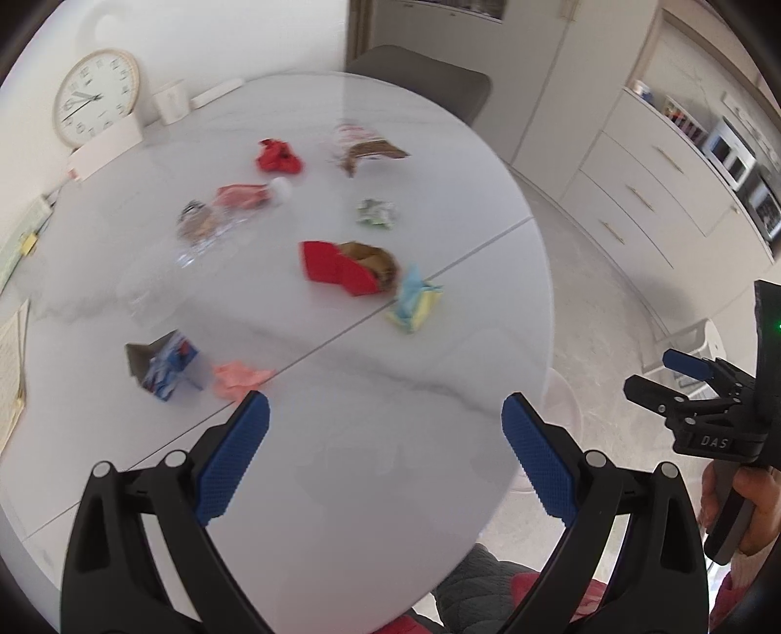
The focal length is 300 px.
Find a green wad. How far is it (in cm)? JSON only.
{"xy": [374, 213], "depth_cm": 34.2}
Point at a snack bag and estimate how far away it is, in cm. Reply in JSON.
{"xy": [365, 146], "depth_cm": 35.8}
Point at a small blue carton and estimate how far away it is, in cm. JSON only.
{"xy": [163, 370], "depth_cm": 21.7}
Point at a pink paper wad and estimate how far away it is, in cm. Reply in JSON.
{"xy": [238, 379], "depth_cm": 23.2}
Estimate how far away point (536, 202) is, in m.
1.615
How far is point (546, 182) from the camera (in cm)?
157.2
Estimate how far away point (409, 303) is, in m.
0.286
